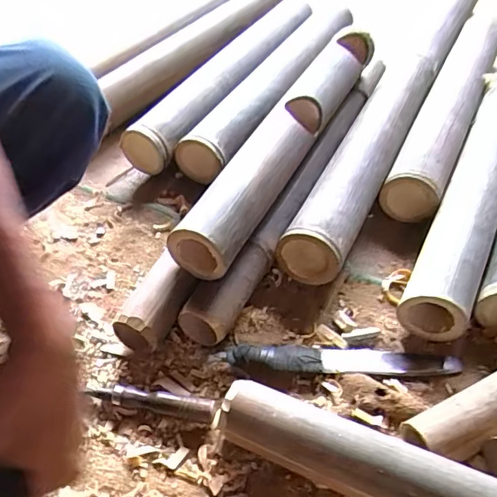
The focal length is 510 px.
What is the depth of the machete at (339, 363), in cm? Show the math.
Opposite edges: (217, 356), (461, 368)
Real span: about 27.5 cm
Span in pixels = sqrt((461 - 217)^2 + (368 - 356)^2) = 244 px
Distance from the camera = focal length * real span / span in pixels = 510 * 27.5 / 244 = 57.5 cm
